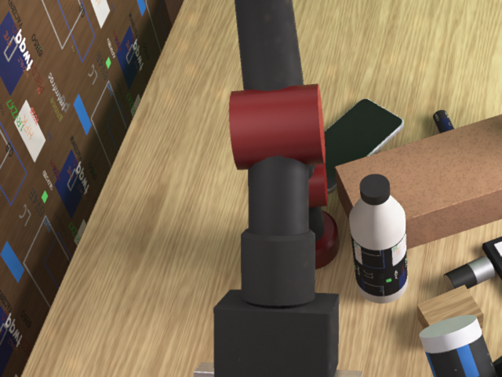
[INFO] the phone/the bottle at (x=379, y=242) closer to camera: bottle
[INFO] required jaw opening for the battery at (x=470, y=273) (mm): 25
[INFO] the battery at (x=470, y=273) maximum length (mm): 54
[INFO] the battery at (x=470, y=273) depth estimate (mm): 1039
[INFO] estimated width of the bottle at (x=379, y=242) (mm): 56
